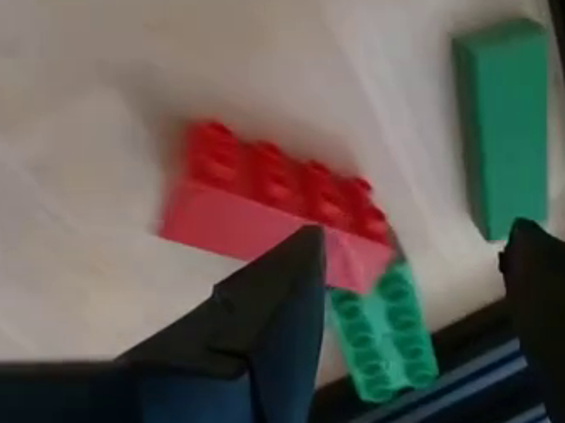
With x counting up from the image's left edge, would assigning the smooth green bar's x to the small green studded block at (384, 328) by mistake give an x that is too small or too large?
too large
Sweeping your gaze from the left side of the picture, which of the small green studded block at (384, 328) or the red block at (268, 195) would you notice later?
the small green studded block
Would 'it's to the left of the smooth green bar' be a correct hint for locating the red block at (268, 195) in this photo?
yes
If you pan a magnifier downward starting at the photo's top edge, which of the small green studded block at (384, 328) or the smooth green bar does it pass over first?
the smooth green bar
